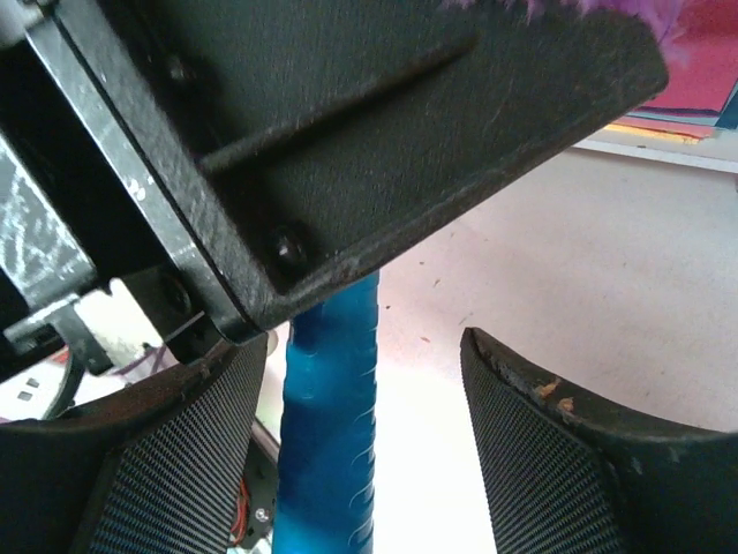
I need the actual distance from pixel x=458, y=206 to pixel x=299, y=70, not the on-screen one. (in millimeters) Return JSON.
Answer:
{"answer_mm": 32}
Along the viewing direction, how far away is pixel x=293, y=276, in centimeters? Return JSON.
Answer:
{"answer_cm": 6.8}
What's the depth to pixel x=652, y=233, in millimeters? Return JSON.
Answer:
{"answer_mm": 420}
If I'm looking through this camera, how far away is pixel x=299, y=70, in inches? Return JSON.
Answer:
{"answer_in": 2.7}
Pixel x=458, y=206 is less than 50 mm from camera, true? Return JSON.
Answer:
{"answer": false}
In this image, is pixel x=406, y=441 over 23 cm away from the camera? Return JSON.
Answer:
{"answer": true}
